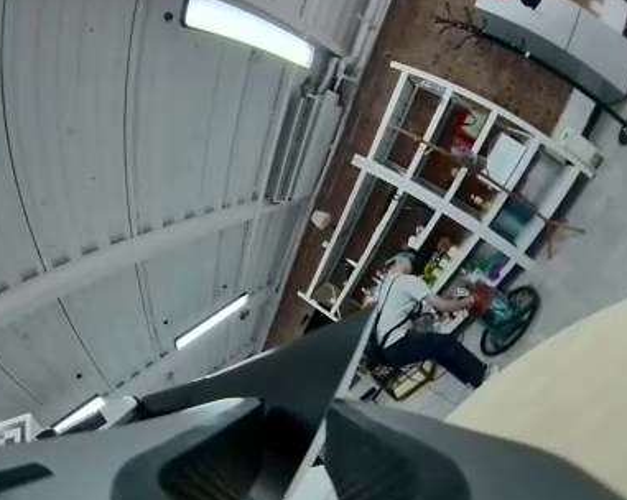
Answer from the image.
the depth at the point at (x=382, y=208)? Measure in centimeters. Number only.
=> 312.4
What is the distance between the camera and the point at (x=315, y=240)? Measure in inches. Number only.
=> 153.7
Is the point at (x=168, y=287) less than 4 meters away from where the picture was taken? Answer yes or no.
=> Yes
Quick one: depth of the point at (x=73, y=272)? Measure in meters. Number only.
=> 1.296
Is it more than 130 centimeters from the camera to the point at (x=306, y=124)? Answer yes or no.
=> Yes
